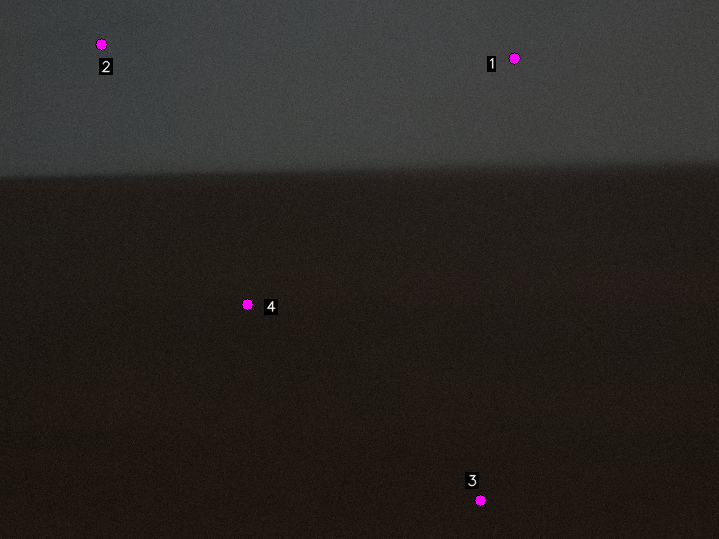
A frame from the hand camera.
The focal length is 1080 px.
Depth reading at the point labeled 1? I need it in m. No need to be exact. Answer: 0.60 m
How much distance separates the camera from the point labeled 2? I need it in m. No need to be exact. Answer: 0.67 m
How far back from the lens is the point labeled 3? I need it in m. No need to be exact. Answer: 0.38 m
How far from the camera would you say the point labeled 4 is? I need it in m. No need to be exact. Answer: 0.54 m
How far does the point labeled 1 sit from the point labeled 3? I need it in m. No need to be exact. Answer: 0.31 m
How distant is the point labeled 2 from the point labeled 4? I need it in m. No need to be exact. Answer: 0.22 m
